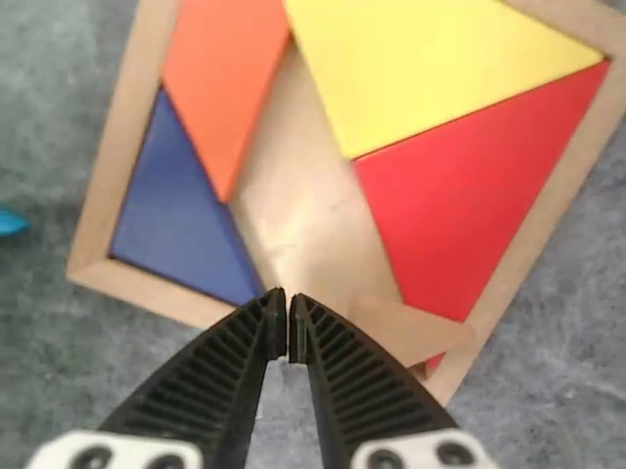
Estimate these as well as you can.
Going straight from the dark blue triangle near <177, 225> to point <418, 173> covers seven centimetres.
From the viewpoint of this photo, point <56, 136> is thirteen centimetres away.
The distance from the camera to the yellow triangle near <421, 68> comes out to eleven centimetres.
